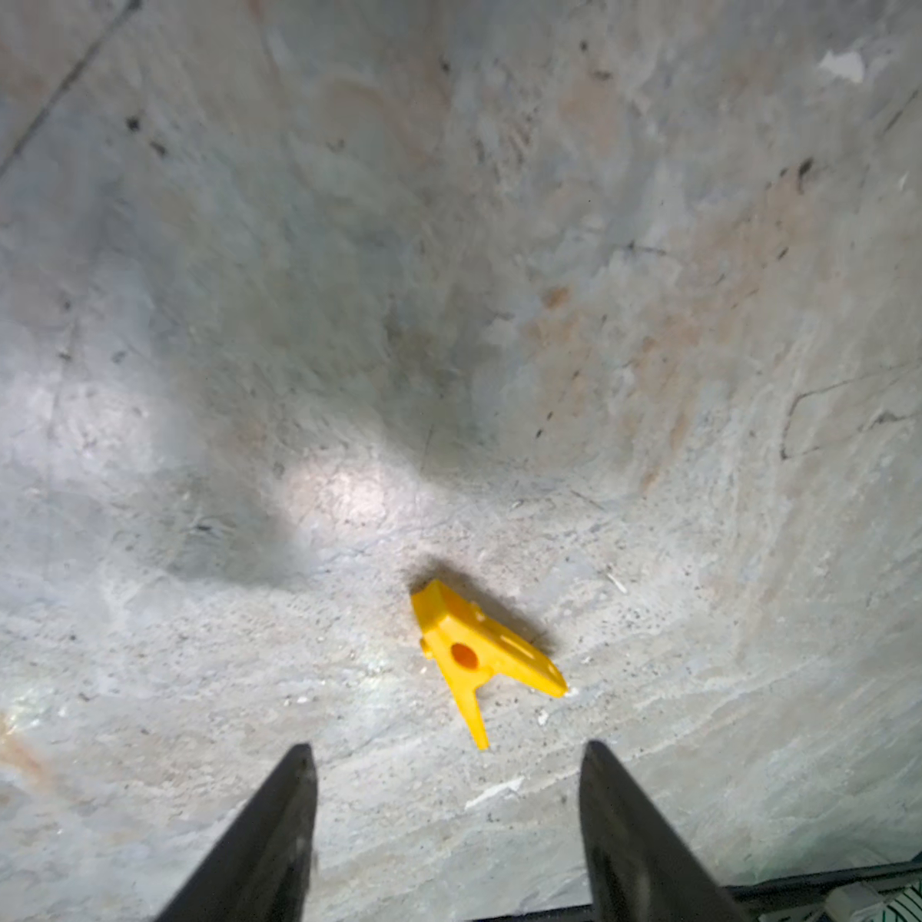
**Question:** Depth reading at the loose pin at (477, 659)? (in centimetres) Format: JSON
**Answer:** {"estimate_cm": 13.4}

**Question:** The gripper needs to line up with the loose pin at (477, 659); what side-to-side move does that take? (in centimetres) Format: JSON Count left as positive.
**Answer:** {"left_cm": -0.8}

